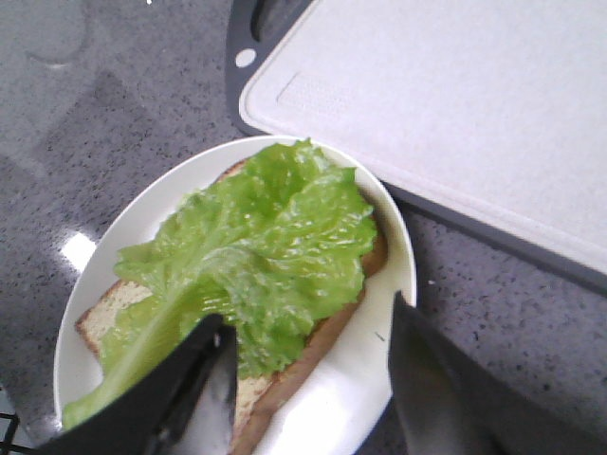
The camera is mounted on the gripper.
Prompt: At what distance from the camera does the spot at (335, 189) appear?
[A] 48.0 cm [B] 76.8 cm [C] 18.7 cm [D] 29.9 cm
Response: C

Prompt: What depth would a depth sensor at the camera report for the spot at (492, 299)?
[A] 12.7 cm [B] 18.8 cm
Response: B

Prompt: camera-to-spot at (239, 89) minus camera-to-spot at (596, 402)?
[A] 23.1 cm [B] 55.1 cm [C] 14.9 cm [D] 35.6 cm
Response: C

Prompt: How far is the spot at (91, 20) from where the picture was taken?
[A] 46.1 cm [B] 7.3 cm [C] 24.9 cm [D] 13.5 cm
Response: A

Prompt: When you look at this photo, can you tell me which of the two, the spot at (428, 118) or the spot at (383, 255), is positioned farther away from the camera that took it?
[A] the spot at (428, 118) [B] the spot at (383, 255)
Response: A

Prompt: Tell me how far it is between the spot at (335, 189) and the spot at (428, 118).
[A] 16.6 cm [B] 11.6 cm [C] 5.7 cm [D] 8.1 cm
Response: D

